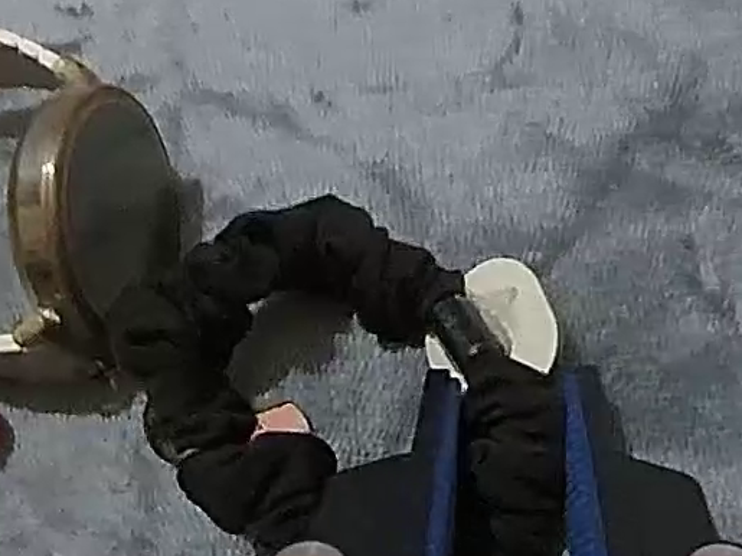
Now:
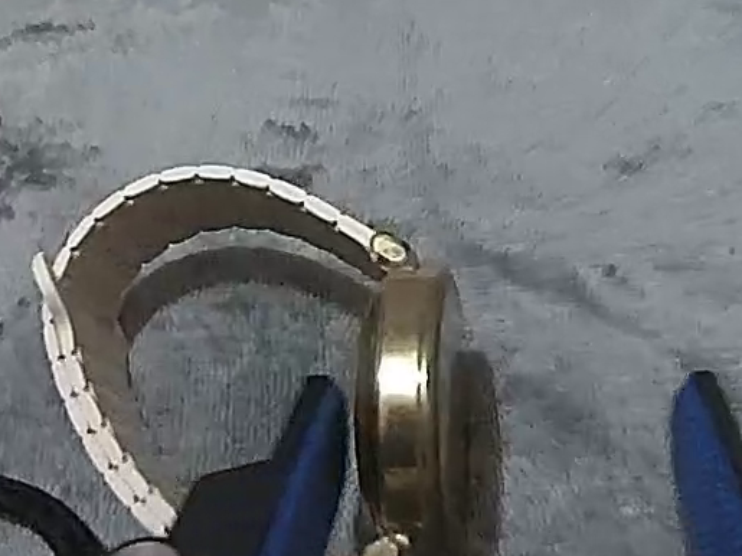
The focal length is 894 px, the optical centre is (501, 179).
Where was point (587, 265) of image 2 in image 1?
[299, 94]
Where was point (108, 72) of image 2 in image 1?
out of view
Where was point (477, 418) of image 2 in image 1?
[184, 236]
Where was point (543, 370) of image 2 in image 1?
[245, 190]
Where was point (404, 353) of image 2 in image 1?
[41, 149]
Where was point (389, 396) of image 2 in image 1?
[24, 185]
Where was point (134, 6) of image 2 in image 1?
out of view
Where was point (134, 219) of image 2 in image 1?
out of view
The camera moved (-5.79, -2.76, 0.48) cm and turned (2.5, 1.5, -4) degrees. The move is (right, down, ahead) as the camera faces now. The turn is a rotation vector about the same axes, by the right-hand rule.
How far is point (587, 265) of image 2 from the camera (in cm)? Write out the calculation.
Match in image 1: (299, 94)
Lens distortion: small
Without the rotation = (299, 94) rotated by (-2.5, -1.5, 4) degrees = (280, 118)
Shift in x = 280 − 587 = -307 px
Pixels from centre = 280 − 501 = -221 px
Depth = (focal length × move right − pixels from centre × move ahead) / shift = (894 × (-5.79) − (-221) × 0.48) / (-307) = (-5176.26 − (-106.08)) / (-307) = -5070.18 / (-307) = 16.5 cm
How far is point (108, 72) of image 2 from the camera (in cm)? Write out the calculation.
Match in image 1: out of view, so can't triangulate
Depth ≈ 19.7 cm
